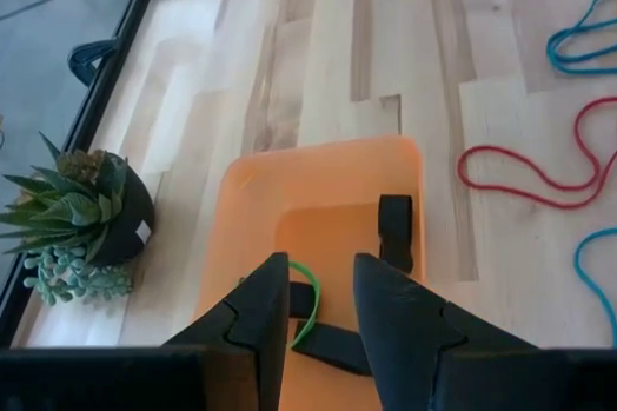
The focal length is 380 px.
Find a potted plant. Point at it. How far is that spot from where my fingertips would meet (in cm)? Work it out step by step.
Where the fingertips would meet: pixel (322, 269), depth ≈ 11.0 cm
Potted plant: pixel (80, 212), depth ≈ 25.7 cm
Ahead = object depth − fingertip depth = 25.7 − 11.0 = 14.7 cm
Right of the fingertips ≈ -15.0 cm
Down from the fingertips ≈ -1.2 cm
Distance = √(ahead² + right² + down²) = √(14.7² + (-15.0)² + (-1.2)²) = 21.0 cm
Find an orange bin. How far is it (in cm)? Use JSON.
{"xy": [300, 193], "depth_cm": 28.4}
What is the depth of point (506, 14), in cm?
30.4
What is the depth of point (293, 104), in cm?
35.3
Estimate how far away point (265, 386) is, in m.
0.067
